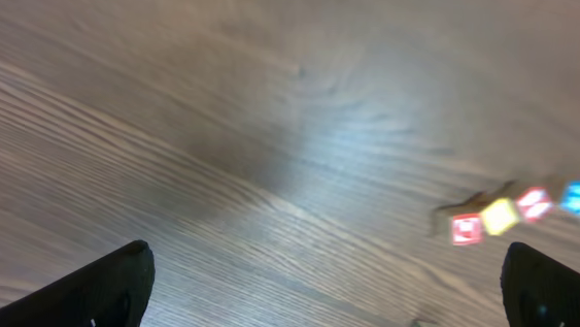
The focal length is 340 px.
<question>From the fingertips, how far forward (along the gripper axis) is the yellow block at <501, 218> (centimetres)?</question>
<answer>approximately 19.3 centimetres</answer>
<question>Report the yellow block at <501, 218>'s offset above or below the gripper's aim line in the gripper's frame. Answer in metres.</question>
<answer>down by 0.141 metres</answer>
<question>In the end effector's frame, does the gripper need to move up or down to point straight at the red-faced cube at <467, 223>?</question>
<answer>down</answer>
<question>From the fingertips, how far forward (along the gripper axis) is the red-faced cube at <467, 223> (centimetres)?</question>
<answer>approximately 18.6 centimetres</answer>
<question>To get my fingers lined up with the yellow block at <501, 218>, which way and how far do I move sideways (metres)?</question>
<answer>right by 0.178 metres</answer>
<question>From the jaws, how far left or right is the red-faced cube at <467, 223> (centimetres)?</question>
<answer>right by 14.1 centimetres</answer>
